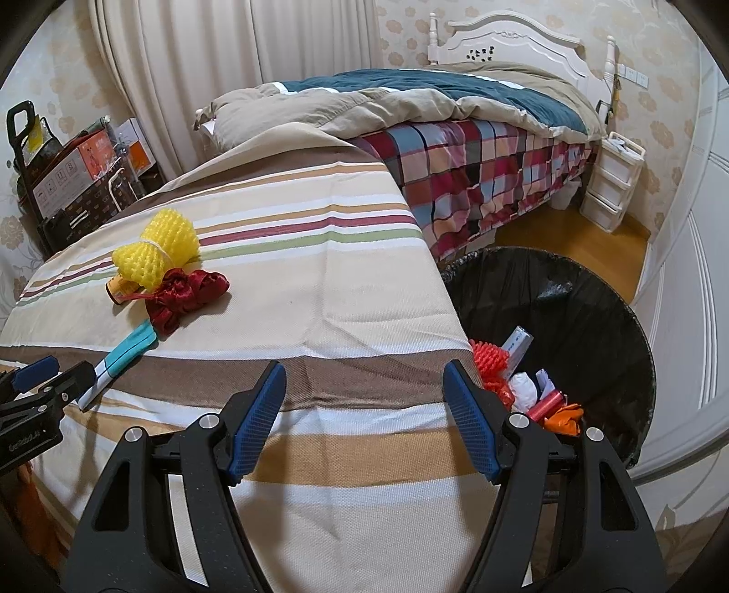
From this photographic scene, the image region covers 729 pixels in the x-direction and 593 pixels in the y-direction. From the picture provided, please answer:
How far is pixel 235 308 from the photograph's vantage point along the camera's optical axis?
16.6 cm

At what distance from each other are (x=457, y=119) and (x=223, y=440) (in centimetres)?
68.5

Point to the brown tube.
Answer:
(119, 288)

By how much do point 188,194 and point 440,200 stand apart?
0.502 meters

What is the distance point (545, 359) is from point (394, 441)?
0.288m

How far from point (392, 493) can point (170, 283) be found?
181 mm

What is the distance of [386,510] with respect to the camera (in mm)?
87

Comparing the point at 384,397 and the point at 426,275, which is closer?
the point at 384,397

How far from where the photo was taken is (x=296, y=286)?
0.569 ft

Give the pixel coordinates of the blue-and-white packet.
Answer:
[123, 353]

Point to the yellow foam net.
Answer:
[155,253]

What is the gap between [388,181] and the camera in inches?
10.43

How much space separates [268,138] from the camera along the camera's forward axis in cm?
29.7

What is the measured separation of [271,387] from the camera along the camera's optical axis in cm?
10.1

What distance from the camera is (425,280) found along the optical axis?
16.9cm

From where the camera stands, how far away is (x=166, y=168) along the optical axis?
4.467 feet

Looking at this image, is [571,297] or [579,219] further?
[579,219]

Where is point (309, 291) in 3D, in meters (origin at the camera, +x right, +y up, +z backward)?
(-0.034, 0.002, -0.170)

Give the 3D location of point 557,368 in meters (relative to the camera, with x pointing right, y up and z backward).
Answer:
(0.244, -0.094, -0.287)

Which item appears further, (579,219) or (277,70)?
(277,70)
